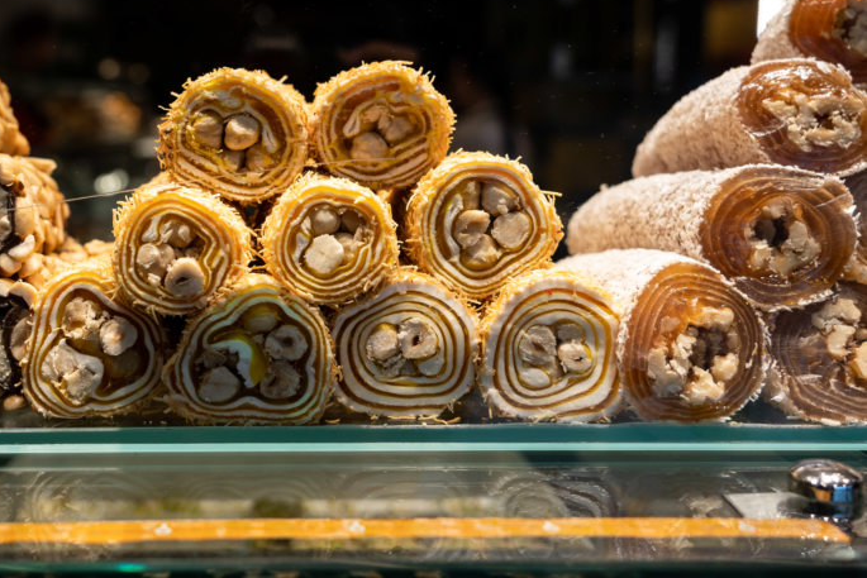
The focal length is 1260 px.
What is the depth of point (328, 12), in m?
0.51
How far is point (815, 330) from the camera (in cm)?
43.2
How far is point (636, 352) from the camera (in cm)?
41.3
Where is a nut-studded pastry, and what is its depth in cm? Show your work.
Pixel: (732, 225)
Edges: (575, 213), (853, 240)
Apparent size = √((853 - 575)² + (240 - 213)²) = 279 px
Actual size ≈ 9.5 cm
Distance = focal length · actual size / apparent size = 1260 · 9.5 / 279 = 42.9 cm
